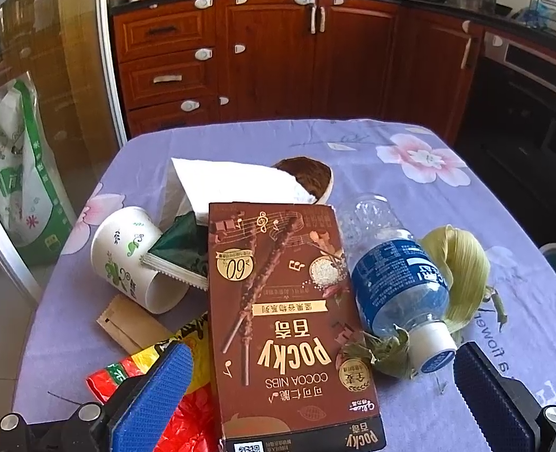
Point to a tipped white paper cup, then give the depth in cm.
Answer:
(130, 259), 24.3 cm

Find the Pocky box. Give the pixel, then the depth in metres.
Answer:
(291, 331), 0.199 metres

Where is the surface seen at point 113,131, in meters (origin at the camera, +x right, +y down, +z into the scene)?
(-0.719, -0.416, 1.245)

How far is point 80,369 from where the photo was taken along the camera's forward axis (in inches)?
8.71

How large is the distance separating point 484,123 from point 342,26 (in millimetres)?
722

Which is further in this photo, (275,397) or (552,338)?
(552,338)

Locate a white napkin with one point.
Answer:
[230,185]

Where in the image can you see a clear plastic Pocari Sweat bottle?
[399, 283]

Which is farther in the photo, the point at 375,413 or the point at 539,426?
the point at 375,413

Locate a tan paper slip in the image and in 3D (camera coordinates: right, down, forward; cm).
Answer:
(130, 325), at (-12.8, 8.1, 24.8)

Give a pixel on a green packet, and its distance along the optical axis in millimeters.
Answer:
[183, 251], 247 millimeters

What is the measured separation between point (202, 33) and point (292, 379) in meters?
1.322

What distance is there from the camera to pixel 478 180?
1.445ft

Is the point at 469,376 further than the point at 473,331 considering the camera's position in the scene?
No

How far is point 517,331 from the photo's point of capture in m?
0.233

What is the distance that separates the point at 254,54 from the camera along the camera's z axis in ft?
3.992

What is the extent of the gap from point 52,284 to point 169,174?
0.184 metres

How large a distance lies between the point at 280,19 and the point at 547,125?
1.039 meters

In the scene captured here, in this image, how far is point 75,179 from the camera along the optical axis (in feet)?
3.309

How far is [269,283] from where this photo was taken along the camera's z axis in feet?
0.710

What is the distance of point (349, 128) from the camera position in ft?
1.828

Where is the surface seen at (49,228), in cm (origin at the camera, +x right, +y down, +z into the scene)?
(-77.2, -1.2, 89.4)

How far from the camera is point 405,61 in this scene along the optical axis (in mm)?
1251
